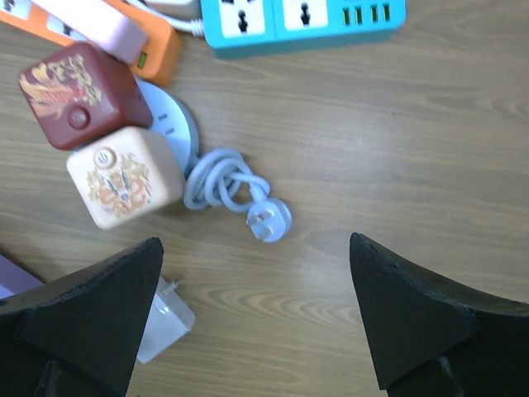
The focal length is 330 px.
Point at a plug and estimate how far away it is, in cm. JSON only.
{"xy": [269, 219], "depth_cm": 27.6}
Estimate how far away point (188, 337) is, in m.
0.32
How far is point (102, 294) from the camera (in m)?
0.10
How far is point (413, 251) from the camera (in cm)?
30.8
